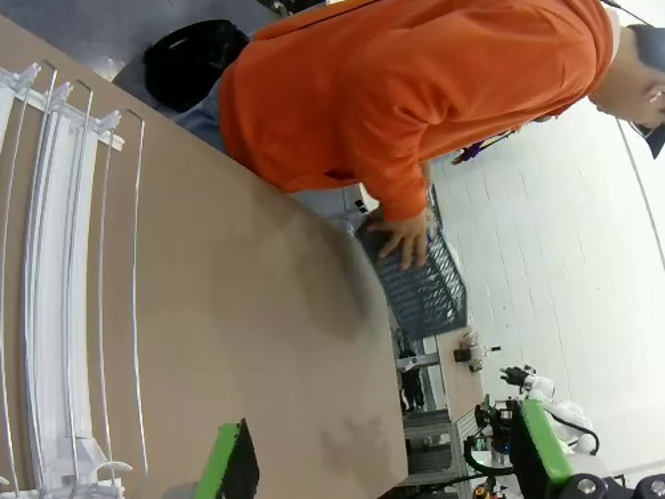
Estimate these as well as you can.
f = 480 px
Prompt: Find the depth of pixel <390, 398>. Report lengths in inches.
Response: 43.4 inches

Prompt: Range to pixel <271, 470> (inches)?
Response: 24.5 inches

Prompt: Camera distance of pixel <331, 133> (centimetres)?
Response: 74.0 centimetres

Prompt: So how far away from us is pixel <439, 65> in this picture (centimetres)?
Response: 59.6 centimetres

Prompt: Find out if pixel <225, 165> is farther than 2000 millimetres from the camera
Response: no

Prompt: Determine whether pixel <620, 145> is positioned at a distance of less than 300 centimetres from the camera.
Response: no

